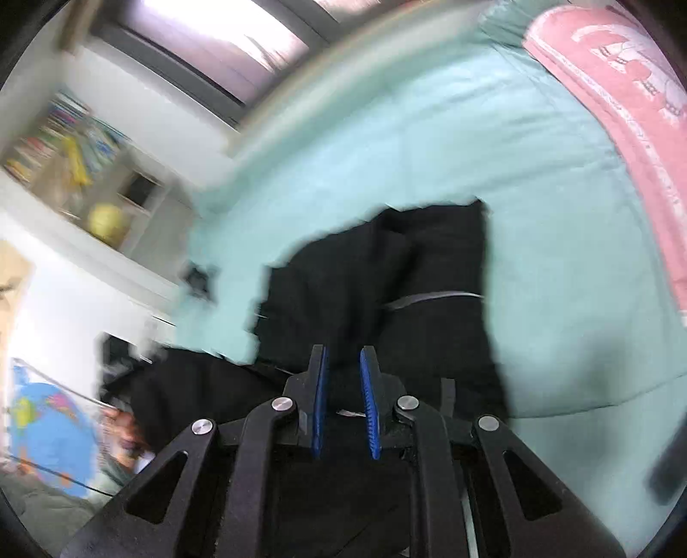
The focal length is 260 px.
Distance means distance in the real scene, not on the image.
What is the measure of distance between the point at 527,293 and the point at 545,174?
0.21 meters

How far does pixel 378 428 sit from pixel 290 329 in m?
0.35

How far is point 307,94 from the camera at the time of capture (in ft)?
2.66

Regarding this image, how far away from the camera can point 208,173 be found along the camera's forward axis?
3.762 feet

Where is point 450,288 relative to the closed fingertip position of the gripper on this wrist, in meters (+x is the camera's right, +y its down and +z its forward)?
(0.138, -0.035, 0.187)

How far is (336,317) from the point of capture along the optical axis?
37.0cm

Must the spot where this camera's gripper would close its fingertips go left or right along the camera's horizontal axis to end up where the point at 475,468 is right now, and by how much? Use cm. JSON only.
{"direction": "right", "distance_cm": 3.7}

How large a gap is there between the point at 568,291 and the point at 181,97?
142.7 cm

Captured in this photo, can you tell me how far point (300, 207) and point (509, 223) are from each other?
557 millimetres

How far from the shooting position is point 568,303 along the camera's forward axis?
8.99 inches

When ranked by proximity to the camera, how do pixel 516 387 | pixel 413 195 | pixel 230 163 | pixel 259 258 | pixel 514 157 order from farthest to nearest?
1. pixel 230 163
2. pixel 259 258
3. pixel 413 195
4. pixel 514 157
5. pixel 516 387

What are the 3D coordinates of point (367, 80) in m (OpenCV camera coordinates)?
(0.096, -0.738, 0.737)

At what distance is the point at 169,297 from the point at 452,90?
1338 millimetres

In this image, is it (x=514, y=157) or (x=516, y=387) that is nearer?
(x=516, y=387)

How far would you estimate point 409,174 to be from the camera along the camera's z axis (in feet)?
1.69

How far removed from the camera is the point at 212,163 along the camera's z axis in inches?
43.36

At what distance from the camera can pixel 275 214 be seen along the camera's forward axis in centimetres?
81.0

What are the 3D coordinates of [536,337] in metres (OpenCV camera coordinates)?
(0.230, 0.059, 0.245)

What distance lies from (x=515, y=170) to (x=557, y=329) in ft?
0.90

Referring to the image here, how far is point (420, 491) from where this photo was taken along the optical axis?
4.8 cm

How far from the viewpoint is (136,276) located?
0.90 m

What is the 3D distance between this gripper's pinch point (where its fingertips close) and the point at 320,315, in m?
0.26

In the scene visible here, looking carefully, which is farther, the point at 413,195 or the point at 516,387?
the point at 413,195

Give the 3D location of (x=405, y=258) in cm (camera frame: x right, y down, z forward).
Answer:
(8.7, -3.8, 35.1)

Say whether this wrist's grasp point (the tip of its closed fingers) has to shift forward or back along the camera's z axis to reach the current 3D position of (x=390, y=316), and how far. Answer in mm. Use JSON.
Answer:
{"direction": "forward", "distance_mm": 219}

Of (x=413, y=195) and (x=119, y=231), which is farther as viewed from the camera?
(x=119, y=231)

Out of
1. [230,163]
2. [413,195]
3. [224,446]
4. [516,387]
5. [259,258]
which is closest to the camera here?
[224,446]
